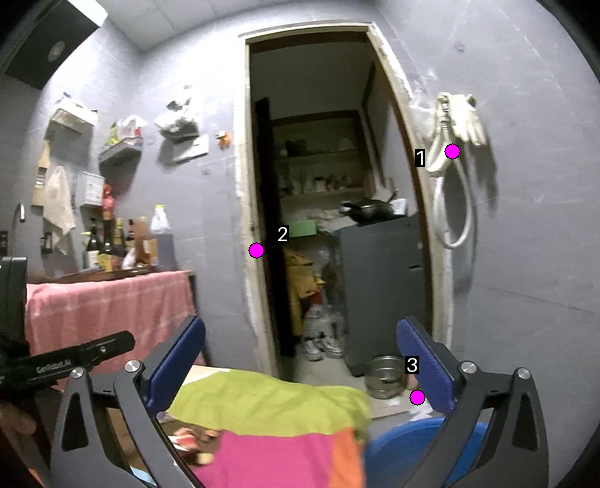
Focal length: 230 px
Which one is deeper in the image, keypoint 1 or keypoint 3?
Keypoint 3
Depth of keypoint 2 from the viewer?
Around 0.83 m
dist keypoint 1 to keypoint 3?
Around 1.05 m
